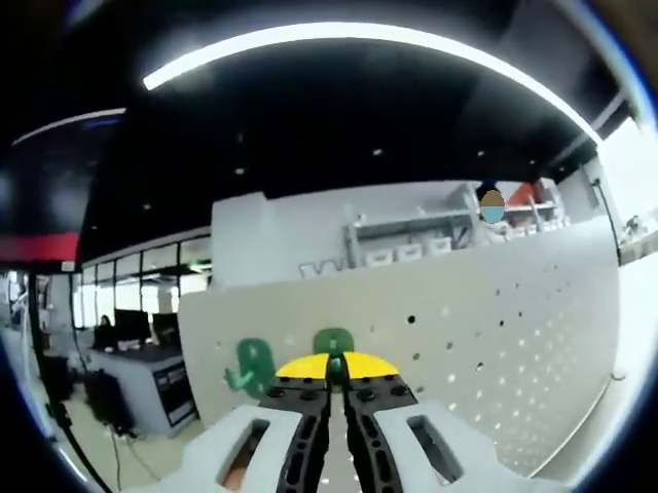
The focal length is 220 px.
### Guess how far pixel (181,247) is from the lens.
3.138 m or so.

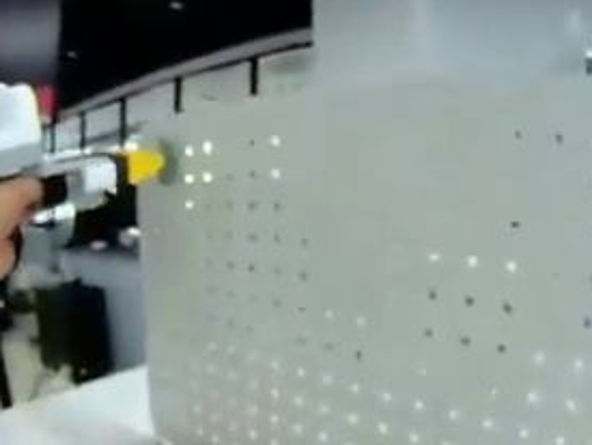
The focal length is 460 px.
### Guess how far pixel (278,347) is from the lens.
0.359 m or so.

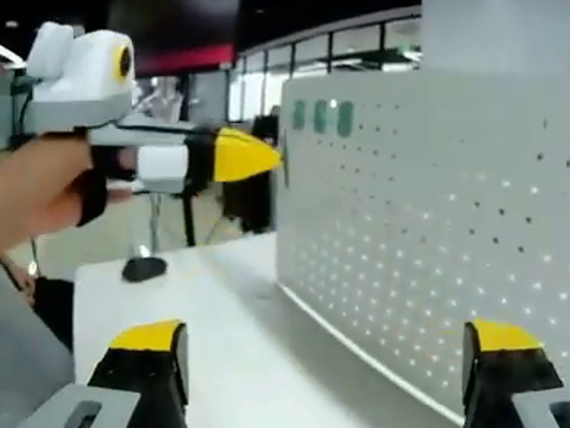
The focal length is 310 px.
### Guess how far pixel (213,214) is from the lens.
3.307 m or so.

